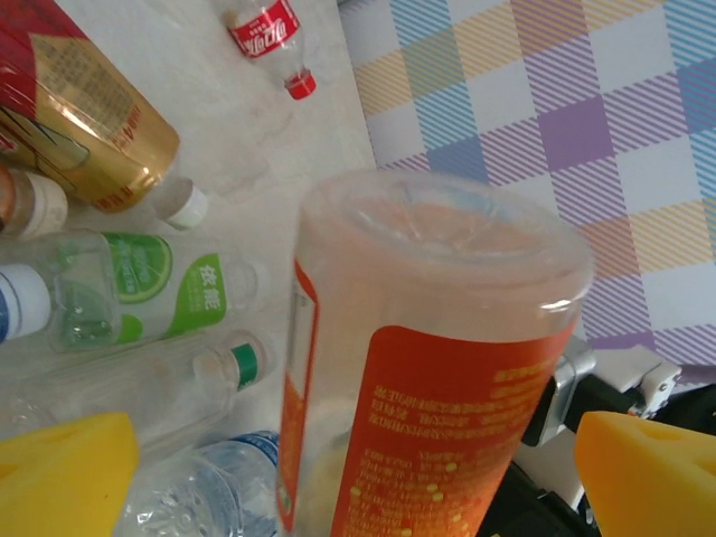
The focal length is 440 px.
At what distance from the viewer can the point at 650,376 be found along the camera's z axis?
158 millimetres

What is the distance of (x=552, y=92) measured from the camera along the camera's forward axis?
25.32 inches

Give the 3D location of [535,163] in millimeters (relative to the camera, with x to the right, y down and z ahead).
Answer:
(281, -162, 667)

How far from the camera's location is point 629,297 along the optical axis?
644 mm

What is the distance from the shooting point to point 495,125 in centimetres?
68.2

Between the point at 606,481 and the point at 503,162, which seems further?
the point at 503,162

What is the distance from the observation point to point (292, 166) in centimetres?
48.5

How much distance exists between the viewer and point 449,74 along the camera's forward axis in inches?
27.49

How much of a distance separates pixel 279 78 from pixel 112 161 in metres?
0.32

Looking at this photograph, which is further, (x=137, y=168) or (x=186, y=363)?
(x=186, y=363)

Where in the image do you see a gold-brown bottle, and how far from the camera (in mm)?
(101, 129), 211 mm

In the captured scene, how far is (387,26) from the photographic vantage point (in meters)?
0.72

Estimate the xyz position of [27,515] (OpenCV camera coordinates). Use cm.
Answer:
(-4.7, 3.6, 6.4)

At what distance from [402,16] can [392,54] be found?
0.06 metres

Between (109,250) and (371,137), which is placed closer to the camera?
(109,250)

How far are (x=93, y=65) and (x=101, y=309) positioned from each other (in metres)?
0.12

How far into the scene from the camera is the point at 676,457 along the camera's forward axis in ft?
0.23

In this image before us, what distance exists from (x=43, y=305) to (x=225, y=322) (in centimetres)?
16.1
